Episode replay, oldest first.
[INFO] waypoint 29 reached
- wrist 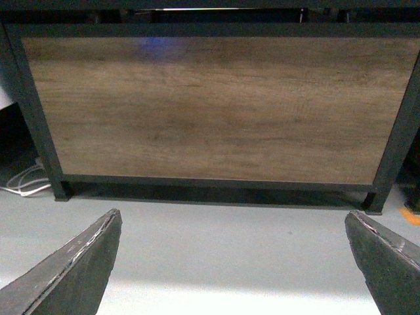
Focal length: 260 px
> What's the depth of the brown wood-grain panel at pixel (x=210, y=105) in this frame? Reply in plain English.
It's about 676mm away.
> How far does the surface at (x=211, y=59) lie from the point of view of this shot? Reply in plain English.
I'd say 616mm.
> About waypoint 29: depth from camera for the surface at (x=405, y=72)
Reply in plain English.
The surface at (x=405, y=72) sits about 605mm away.
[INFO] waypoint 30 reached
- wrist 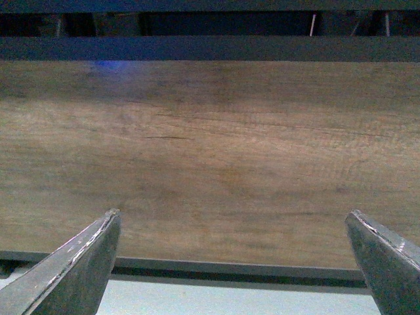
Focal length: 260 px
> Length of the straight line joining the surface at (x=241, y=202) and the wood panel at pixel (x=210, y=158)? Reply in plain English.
Roughly 99mm.
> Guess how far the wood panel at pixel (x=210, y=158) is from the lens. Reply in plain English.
Depth: 396mm.
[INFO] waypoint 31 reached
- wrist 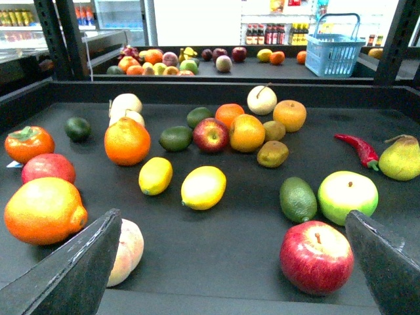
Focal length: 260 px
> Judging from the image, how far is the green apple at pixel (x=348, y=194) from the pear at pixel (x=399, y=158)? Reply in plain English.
They're about 200mm apart.
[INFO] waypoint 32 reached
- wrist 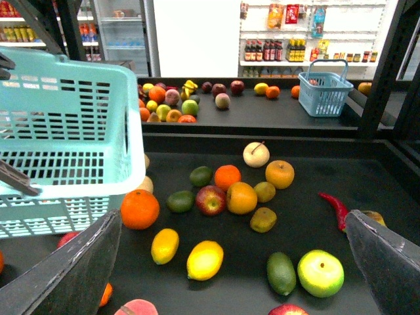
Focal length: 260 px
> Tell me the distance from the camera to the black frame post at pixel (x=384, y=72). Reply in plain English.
863mm, roughly.
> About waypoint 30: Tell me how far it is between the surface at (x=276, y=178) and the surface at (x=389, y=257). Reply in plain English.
Approximately 330mm.
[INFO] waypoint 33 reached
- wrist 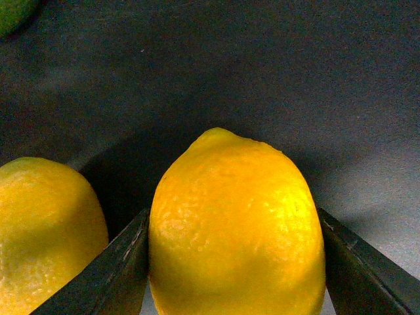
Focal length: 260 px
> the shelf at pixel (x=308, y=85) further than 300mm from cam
Nope.
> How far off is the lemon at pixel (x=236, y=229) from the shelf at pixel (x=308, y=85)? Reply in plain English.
Looks like 89mm.
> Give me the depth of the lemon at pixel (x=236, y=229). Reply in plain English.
Close to 73mm.
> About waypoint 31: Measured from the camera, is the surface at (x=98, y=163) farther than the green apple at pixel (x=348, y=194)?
Yep.
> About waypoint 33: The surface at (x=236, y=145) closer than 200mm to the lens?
Yep.
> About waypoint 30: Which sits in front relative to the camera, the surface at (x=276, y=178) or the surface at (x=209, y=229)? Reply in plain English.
The surface at (x=276, y=178) is nearer.
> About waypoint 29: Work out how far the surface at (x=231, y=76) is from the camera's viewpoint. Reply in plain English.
634mm, roughly.
